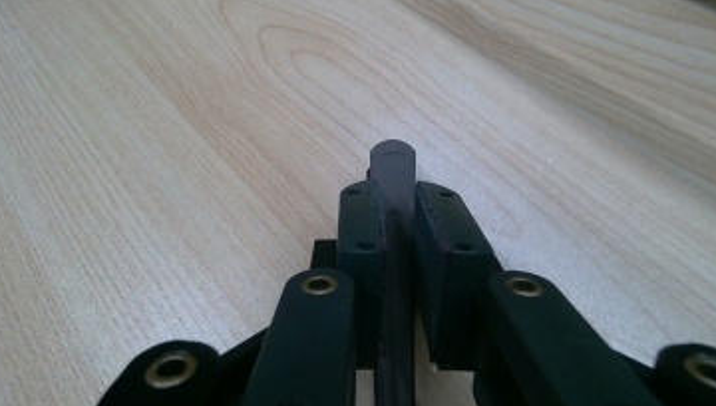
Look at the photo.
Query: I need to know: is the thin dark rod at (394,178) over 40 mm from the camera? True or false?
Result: True
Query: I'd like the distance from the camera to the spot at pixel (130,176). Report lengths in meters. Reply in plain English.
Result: Relative to the camera, the spot at pixel (130,176) sits at a depth of 0.140 m.
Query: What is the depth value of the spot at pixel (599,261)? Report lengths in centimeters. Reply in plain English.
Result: The estimated depth of the spot at pixel (599,261) from the camera is 10.8 cm.
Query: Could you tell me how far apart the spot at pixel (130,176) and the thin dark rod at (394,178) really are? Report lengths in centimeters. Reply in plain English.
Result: The vector from the spot at pixel (130,176) to the thin dark rod at (394,178) has a length of 9.1 cm.
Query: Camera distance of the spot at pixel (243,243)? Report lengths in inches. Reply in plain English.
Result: The z-distance from the camera to the spot at pixel (243,243) is 4.8 in.
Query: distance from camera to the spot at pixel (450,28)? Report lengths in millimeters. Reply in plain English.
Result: In camera coordinates, the spot at pixel (450,28) has a depth of 158 mm.
